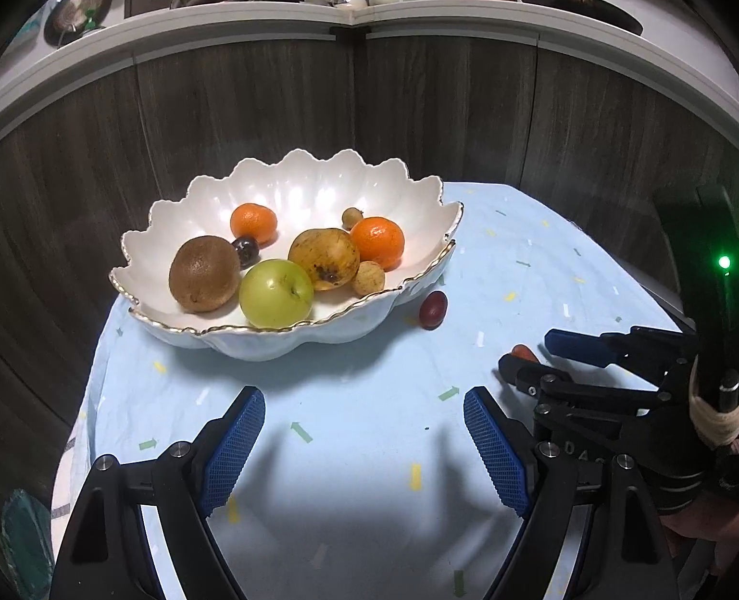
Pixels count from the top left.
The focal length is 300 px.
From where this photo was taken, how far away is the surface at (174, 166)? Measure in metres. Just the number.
0.342
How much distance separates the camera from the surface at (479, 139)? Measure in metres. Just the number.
0.444
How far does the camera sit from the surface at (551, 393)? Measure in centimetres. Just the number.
11.1
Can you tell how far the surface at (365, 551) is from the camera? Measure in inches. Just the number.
3.9
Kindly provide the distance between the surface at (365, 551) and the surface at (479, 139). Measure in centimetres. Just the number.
56.5
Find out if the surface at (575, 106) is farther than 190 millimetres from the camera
yep
